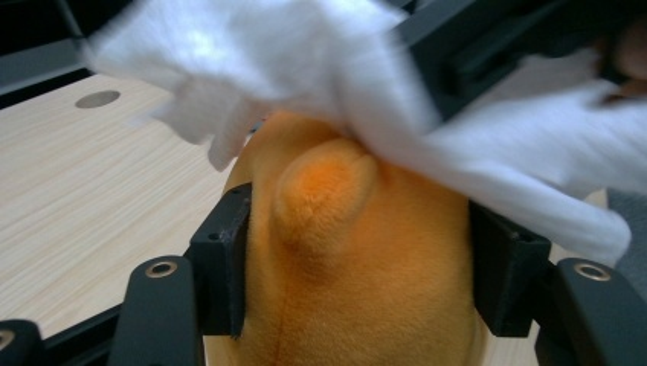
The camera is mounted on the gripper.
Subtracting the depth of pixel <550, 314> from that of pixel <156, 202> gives 0.185 m.
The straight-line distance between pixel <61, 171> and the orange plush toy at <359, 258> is 0.324 m.
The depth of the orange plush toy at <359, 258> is 0.074 m.
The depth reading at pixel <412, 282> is 0.073 m.
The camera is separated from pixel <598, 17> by 0.066 m.
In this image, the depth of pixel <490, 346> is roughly 0.161 m.
